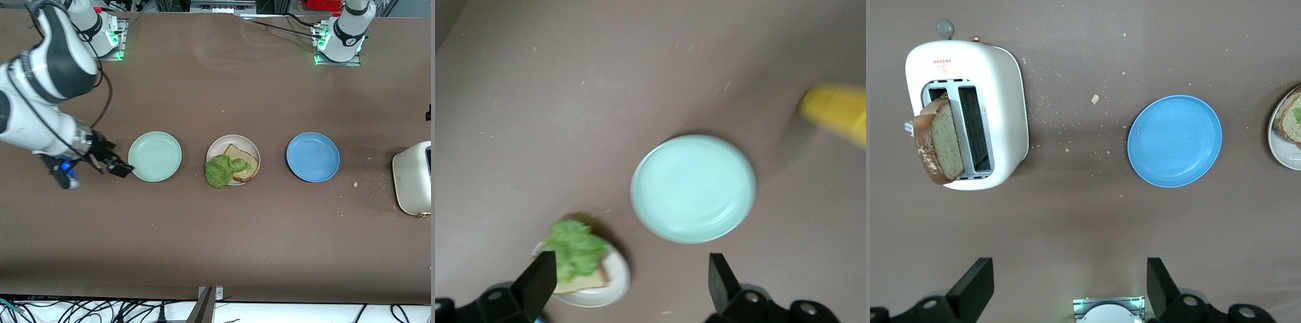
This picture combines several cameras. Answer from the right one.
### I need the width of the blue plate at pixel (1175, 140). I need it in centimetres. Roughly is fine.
Around 20 centimetres

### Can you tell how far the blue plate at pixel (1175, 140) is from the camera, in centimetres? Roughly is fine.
Around 56 centimetres

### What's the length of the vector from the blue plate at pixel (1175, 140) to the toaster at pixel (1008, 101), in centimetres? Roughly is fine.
Around 35 centimetres

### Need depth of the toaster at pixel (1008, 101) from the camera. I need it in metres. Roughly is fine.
Around 0.41 metres

